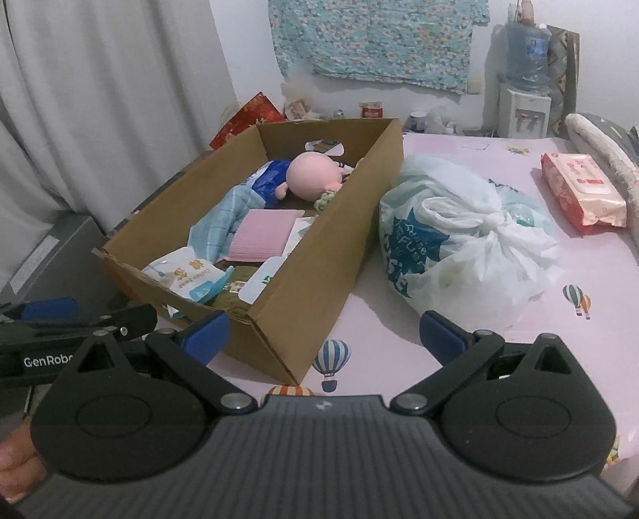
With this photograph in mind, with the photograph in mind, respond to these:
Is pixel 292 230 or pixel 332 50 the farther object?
pixel 332 50

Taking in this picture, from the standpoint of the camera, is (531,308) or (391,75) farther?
(391,75)

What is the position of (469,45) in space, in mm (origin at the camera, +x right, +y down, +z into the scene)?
(875, -1177, 1318)

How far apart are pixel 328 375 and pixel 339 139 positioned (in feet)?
1.310

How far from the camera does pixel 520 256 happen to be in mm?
266

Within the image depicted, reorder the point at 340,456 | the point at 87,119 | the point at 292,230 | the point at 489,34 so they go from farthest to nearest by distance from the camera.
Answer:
the point at 489,34 → the point at 87,119 → the point at 292,230 → the point at 340,456

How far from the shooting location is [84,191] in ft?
3.040

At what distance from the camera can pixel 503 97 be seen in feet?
4.638

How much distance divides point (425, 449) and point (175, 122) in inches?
65.97

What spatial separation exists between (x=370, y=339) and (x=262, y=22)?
73.65 inches

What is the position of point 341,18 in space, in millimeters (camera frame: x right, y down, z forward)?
(121, -1358, 1421)

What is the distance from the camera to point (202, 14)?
3.522ft

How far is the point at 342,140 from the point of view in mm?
515

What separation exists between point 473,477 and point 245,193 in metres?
0.456

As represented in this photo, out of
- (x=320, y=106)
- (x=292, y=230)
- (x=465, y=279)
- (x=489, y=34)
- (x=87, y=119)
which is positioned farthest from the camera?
(x=320, y=106)

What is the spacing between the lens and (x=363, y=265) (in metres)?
0.376

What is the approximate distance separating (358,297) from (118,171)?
1254 mm

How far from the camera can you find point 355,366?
0.934 feet

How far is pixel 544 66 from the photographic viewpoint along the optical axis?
1.048m

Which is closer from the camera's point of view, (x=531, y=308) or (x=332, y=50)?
(x=531, y=308)

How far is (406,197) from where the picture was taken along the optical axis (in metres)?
0.329

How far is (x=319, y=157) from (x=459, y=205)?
235mm

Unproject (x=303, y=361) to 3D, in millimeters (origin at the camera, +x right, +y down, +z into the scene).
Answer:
(-18, 112, 269)
